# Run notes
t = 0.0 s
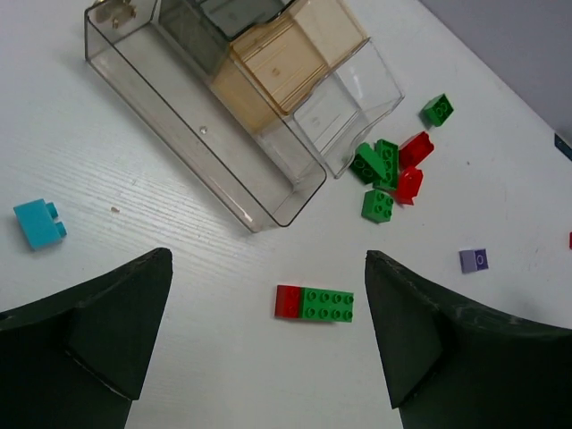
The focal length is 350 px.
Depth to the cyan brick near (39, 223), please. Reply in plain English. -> Its depth is about 256 millimeters.
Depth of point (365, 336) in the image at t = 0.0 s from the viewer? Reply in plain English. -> I'd say 415 millimeters.
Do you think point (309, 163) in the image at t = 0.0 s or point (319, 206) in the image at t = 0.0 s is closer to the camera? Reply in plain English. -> It's point (309, 163) in the image at t = 0.0 s.
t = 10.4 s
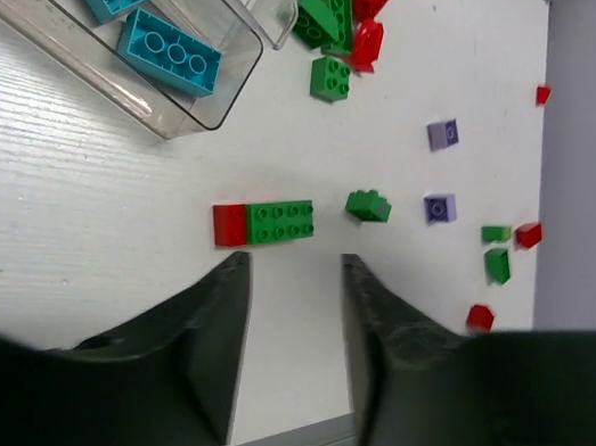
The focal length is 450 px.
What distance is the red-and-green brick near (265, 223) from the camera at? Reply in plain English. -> I'd say 347 millimeters.
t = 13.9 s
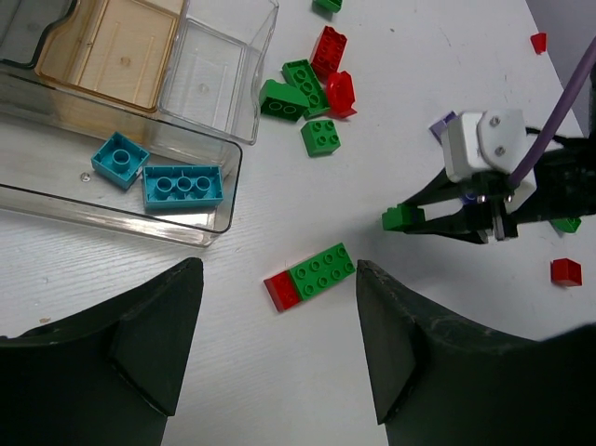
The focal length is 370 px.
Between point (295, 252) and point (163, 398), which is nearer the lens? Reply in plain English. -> Should be point (163, 398).
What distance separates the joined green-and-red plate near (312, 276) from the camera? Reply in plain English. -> Approximately 332 millimeters.
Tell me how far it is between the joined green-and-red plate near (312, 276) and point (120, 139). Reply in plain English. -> Straight line: 201 millimeters.
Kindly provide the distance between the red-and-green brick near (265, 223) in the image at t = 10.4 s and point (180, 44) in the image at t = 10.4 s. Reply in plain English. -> approx 142 millimeters
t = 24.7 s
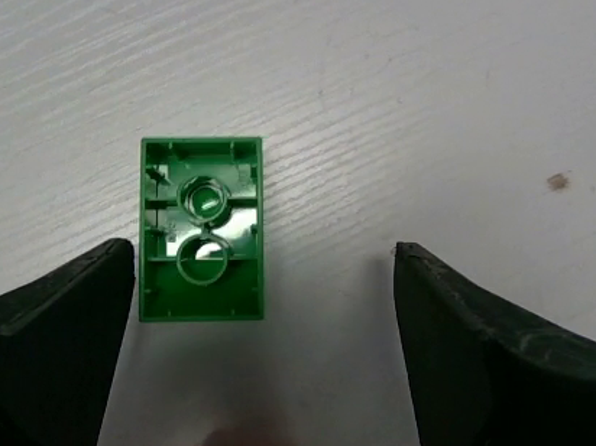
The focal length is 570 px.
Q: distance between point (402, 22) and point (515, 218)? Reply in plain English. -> 71 millimeters or so.
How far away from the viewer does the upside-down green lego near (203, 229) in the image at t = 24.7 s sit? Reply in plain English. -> 149 millimeters.
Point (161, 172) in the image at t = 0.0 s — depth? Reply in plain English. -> Point (161, 172) in the image at t = 0.0 s sits about 325 millimeters away.
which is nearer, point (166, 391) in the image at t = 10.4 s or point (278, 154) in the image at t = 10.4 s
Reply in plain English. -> Point (166, 391) in the image at t = 10.4 s is nearer the lens.
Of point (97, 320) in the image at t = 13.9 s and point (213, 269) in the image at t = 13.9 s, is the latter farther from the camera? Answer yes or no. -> yes
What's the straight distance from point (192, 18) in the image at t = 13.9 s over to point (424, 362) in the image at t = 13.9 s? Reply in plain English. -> Around 407 millimeters, point to point.
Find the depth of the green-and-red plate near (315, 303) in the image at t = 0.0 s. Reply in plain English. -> I'd say 354 millimeters.
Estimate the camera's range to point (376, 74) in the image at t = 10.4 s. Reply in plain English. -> It's about 476 millimeters away.
